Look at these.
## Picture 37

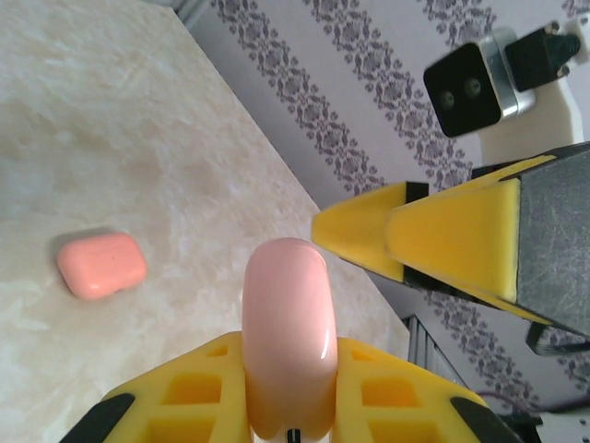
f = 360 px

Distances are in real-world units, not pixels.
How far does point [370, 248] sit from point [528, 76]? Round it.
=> 11 centimeters.
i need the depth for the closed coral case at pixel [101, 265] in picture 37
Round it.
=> 25 centimeters.
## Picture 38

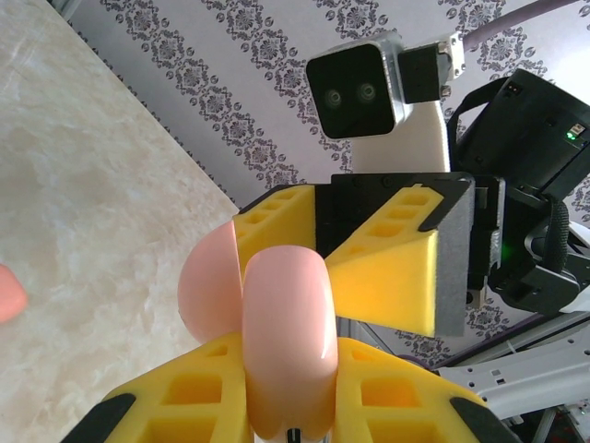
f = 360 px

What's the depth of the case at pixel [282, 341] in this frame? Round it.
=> 7 centimeters.
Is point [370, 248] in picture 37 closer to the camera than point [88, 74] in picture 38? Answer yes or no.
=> Yes.
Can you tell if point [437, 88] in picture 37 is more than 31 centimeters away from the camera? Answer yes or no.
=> No.
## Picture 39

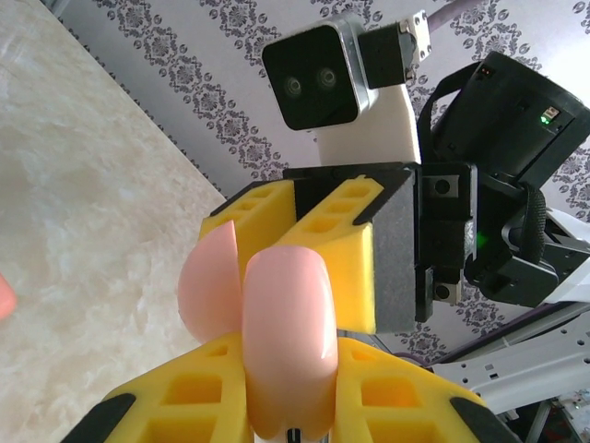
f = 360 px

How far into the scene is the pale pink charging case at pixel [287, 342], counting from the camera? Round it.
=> 7 centimeters.
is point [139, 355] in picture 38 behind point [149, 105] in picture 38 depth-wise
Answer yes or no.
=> No.
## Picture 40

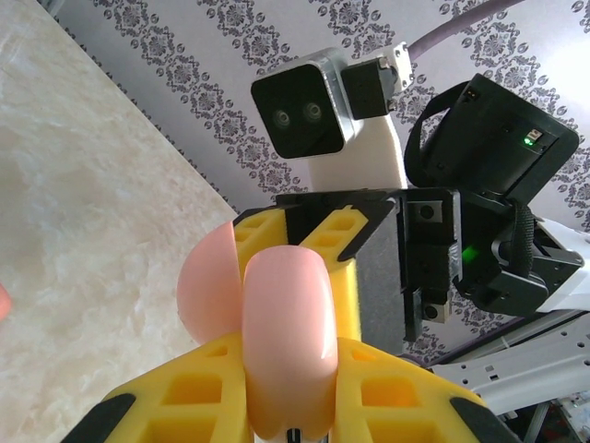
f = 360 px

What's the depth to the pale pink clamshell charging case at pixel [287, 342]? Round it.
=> 7 centimeters.
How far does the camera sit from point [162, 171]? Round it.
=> 53 centimeters.
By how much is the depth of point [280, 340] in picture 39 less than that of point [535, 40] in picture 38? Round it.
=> 46 centimeters.
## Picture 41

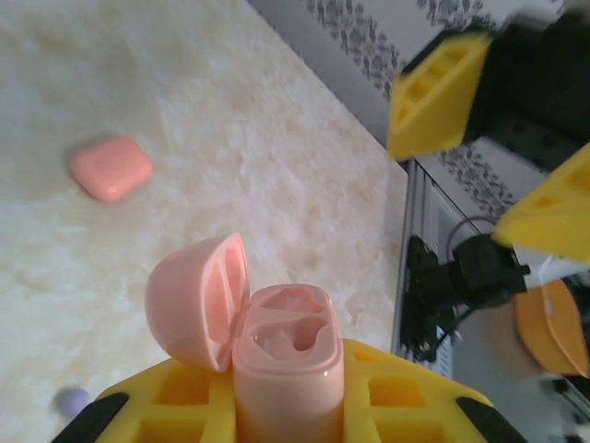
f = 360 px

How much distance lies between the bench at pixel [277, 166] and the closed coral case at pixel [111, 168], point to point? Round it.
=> 21 centimeters.
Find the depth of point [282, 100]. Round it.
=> 52 centimeters.
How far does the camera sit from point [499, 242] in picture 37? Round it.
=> 10 centimeters.
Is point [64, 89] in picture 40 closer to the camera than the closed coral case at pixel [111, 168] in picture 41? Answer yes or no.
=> No.
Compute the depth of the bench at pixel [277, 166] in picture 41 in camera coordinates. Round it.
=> 45 centimeters.
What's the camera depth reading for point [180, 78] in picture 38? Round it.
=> 63 centimeters.
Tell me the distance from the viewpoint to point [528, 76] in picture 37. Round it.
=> 16 centimeters.
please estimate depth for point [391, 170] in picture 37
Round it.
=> 64 centimeters.
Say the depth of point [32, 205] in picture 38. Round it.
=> 33 centimeters.
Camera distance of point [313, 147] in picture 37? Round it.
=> 68 centimeters.
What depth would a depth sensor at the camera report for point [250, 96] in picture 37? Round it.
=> 69 centimeters.
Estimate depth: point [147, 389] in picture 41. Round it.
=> 7 centimeters.
